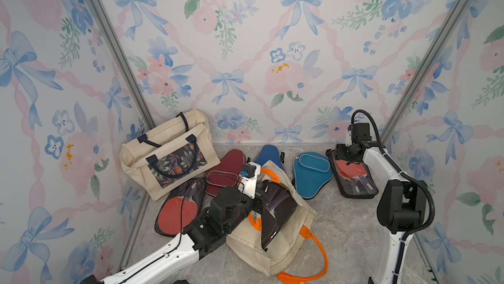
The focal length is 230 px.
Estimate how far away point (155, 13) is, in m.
0.795
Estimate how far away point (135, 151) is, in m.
0.923
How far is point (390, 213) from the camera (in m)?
0.579
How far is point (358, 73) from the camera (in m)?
0.967
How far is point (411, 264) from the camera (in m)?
0.851
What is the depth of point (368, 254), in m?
0.875
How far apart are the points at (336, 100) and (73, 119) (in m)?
1.000
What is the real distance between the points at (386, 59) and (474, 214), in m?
0.631
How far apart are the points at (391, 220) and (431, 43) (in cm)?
73.1
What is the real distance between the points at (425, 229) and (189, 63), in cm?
117.6
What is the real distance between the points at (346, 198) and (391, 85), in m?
0.532
